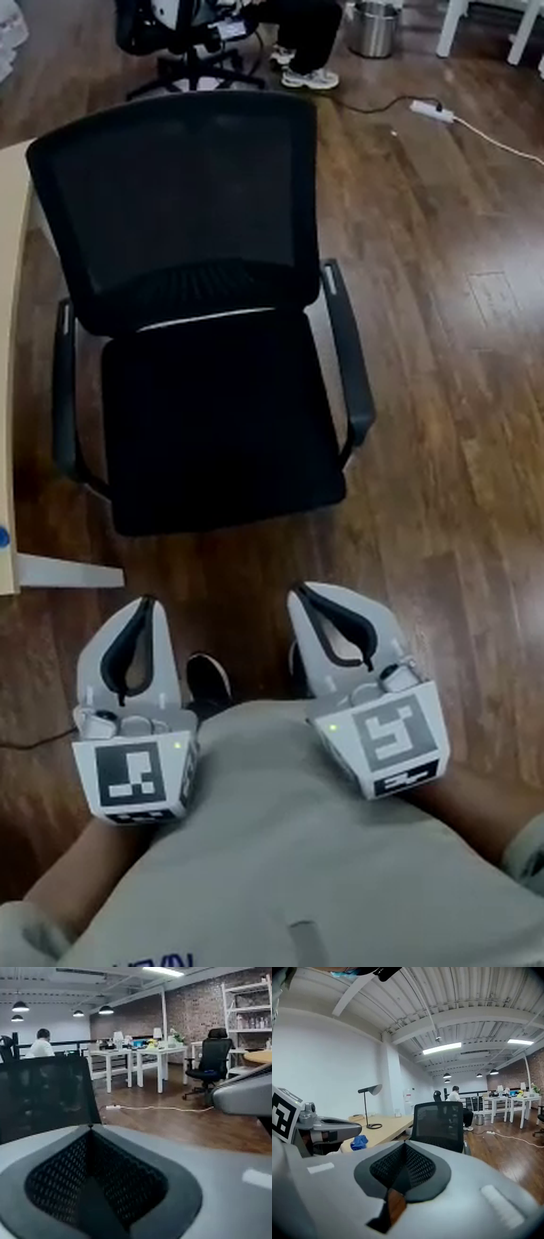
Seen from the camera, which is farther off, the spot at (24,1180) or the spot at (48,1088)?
spot at (48,1088)
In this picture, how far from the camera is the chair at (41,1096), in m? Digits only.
0.70
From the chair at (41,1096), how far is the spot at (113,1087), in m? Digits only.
2.89
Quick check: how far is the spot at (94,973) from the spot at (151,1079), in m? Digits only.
3.16
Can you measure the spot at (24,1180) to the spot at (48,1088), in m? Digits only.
0.75
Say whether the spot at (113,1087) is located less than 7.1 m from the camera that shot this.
yes
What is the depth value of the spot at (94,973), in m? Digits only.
3.55
